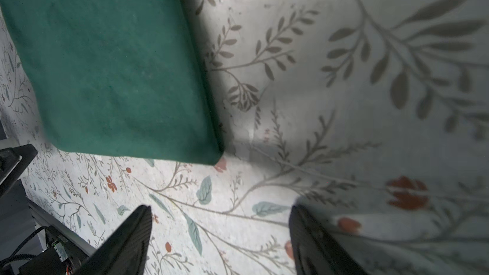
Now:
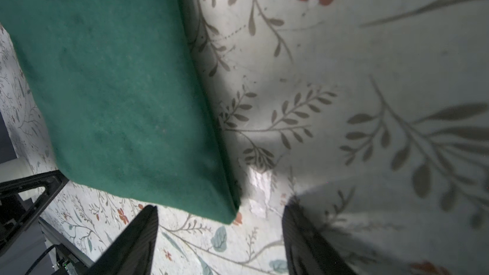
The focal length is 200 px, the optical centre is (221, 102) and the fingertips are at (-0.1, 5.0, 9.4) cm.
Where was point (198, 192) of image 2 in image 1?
[182, 137]
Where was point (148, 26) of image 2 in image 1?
out of view
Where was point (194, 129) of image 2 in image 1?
[180, 70]
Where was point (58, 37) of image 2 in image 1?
out of view
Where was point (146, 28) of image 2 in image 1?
out of view
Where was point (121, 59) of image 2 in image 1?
[107, 5]
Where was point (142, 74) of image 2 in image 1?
[128, 15]
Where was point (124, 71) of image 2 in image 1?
[110, 17]
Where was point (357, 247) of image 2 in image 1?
[337, 174]
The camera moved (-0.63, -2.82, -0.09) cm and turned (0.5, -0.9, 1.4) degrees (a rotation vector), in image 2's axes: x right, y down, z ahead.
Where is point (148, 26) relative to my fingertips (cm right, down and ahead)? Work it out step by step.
Same point in image 1: out of view, so can't triangulate
Depth by eye ≈ 10.4 cm
Right of the camera ≈ -3.8 cm
Down from the camera ≈ -3.7 cm
Offset = (right, down, depth) − fingertips = (-3.8, -3.7, 10.4) − (-0.1, 5.0, 9.4) = (-3.7, -8.7, 1.0) cm
Would closing now pinch that exact spot? no
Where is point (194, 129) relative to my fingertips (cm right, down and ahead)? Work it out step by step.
Same point in image 1: (180, 70)
Lens distortion: small
Corrected for the turn = (180, 70) rotated by (-0.5, 0.9, -1.4) degrees = (183, 73)
Shift in y = 73 − 129 = -56 px
Pixels from centre = 73 − 102 = -29 px
Depth = (focal length × move down − pixels from centre × move ahead) / shift = (200 × (-2.82) − (-29) × (-0.09)) / (-56) = (-564 − 2.61) / (-56) = -566.61 / (-56) = 10.1 cm
Right of the camera = (x − centre x) × depth / focal length = (194 − 221) × 10.1 / 200 = -1.4 cm
Down from the camera = (y − centre y) × depth / focal length = (129 − 102) × 10.1 / 200 = 1.4 cm
Offset = (right, down, depth) − fingertips = (-1.4, 1.4, 10.1) − (-0.1, 5.0, 9.4) = (-1.3, -3.6, 0.7) cm
Would closing now pinch that exact spot? no
